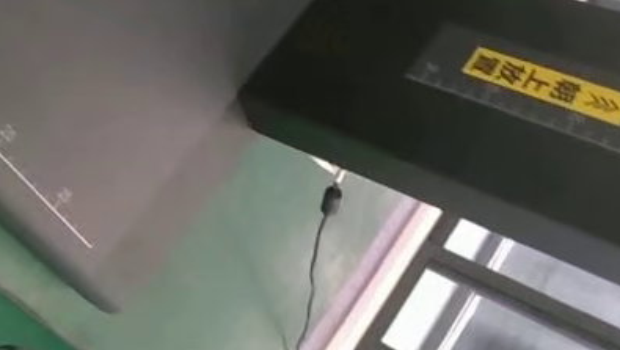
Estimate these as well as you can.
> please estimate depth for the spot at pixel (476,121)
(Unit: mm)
325 millimetres
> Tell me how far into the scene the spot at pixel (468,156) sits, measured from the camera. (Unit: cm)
31.8 centimetres
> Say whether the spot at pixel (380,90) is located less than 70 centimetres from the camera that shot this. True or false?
True
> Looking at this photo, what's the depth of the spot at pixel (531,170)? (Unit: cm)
30.5 centimetres
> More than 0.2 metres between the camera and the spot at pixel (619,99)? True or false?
True
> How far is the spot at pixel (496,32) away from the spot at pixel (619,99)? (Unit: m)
0.071 metres
